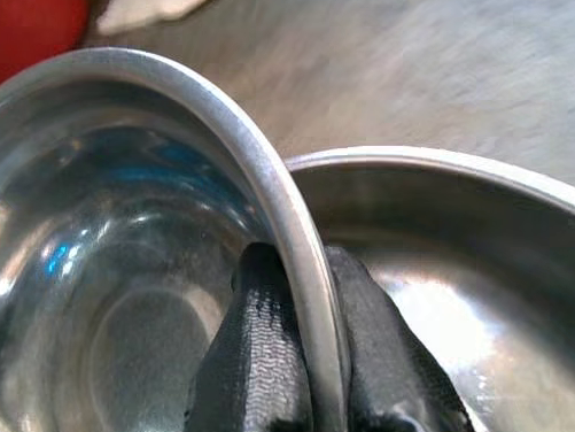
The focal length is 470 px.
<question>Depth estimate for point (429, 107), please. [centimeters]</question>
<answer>16.6 cm from the camera.</answer>
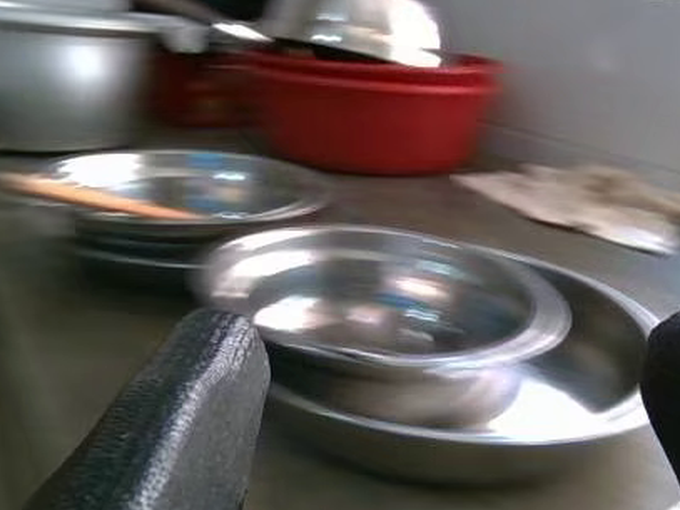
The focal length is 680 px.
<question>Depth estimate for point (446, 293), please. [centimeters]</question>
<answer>32.4 cm from the camera.</answer>
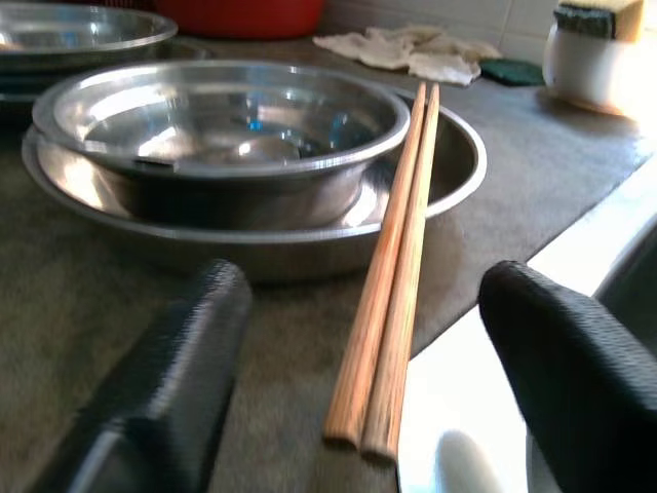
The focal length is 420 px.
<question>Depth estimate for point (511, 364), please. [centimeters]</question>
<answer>8.9 cm from the camera.</answer>
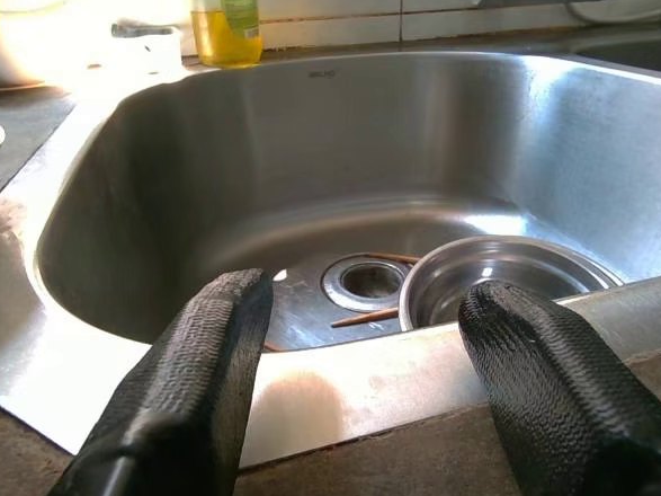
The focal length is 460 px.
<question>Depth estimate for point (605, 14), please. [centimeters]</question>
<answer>61.9 cm from the camera.</answer>
